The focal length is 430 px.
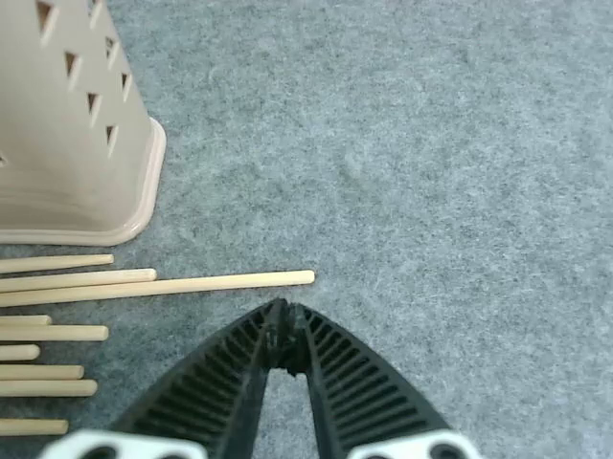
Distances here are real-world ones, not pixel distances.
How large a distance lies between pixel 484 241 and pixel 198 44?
18.9 cm

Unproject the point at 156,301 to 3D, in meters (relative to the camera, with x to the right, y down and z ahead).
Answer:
(-0.065, 0.029, 0.175)

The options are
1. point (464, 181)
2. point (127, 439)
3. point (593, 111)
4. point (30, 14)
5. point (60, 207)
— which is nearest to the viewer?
point (127, 439)

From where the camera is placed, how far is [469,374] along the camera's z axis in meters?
0.168

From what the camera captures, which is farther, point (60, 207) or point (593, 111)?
point (593, 111)

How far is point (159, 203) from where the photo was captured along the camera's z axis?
0.644ft

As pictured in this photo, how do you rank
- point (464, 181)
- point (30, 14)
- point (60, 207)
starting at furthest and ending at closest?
point (464, 181) > point (60, 207) > point (30, 14)

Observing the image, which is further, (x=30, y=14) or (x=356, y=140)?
(x=356, y=140)

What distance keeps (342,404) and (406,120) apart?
17.5 cm

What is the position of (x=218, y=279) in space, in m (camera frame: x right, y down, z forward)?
(-0.041, 0.020, 0.177)

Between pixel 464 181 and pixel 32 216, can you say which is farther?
pixel 464 181

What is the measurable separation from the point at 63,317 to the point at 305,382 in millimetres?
97

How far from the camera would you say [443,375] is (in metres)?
0.168

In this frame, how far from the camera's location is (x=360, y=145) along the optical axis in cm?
21.9

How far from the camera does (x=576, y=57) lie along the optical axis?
0.260m

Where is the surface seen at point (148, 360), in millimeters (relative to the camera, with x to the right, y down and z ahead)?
(-64, 49, 164)

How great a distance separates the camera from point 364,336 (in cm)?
17.3

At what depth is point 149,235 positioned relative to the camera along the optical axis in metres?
0.188

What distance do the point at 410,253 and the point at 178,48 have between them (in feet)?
0.572

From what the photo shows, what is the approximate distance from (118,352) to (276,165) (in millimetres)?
106

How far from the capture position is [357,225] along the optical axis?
0.197 metres

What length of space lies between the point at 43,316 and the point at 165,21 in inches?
7.18

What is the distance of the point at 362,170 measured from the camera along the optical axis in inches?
8.33
